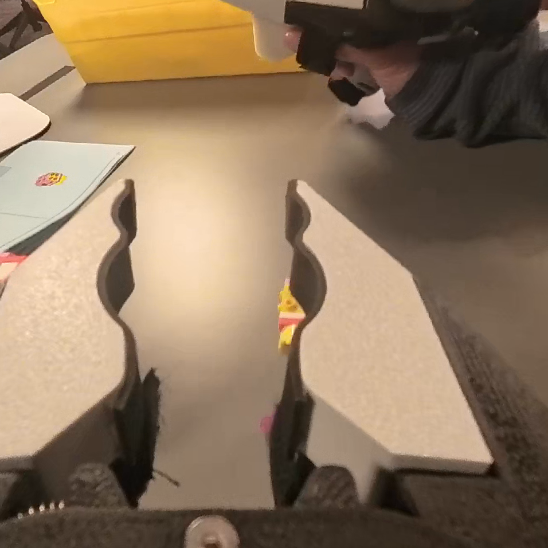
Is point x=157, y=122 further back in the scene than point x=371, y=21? yes
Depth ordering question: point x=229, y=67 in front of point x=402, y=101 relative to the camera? no
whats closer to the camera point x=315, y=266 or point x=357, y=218 Point x=315, y=266 is nearer the lens.
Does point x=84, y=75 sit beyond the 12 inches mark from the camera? yes
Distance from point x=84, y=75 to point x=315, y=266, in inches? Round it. Around 19 inches, point to point.
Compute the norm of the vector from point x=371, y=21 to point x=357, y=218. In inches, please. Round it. Around 4 inches, point to point.
